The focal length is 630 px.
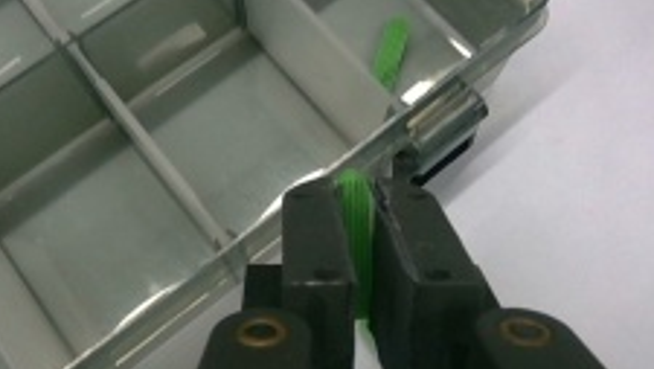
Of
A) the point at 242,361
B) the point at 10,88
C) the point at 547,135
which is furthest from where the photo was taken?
the point at 547,135

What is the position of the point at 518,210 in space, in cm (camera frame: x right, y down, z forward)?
(5.3, 0.7, 17.7)

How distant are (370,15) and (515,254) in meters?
0.083

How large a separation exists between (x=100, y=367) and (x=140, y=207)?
0.053 metres

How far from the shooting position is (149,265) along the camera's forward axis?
0.167m

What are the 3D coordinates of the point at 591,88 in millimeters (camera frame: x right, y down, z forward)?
(78, -29, 190)

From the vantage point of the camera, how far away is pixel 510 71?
191mm

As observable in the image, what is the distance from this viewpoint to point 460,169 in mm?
181

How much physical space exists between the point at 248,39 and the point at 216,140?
3.4cm

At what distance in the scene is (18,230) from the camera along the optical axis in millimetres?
169

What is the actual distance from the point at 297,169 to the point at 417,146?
4.3cm

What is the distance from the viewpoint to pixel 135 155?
0.582 feet

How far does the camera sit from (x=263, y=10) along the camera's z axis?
0.549 ft

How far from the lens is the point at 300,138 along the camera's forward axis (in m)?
0.181

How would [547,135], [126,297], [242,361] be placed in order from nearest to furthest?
[242,361]
[126,297]
[547,135]

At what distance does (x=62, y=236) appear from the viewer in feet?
0.555

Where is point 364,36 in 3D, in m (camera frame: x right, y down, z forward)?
(0.011, -0.045, 0.191)

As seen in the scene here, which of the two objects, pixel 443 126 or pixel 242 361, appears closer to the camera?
pixel 242 361

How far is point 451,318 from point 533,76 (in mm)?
135

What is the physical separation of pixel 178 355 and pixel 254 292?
89 mm

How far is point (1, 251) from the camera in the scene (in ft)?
0.541

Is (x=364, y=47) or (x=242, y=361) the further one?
(x=364, y=47)

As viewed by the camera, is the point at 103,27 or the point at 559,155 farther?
the point at 559,155
